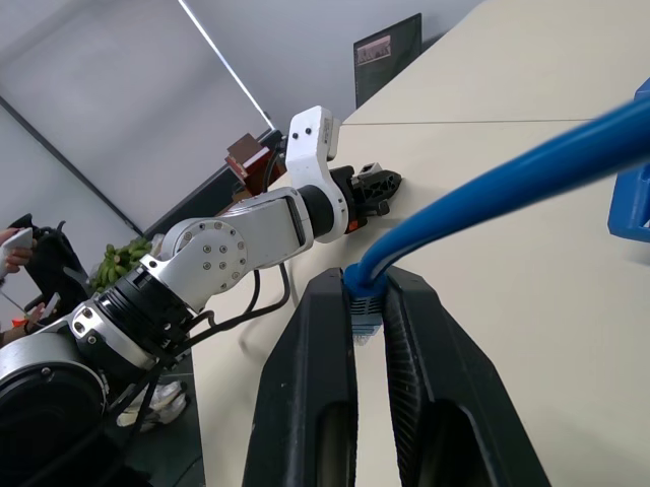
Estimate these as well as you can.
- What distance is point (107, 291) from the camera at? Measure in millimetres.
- The camera is 270 mm from point (107, 291).
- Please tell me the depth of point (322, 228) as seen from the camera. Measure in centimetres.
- I'd estimate 35.2 cm.
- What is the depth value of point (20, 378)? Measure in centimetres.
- Estimated at 22.5 cm.
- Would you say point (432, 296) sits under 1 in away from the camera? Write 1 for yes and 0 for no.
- 0
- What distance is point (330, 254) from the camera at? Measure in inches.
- That's 16.2 in.
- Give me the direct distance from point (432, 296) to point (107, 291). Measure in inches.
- They're about 10.0 in apart.
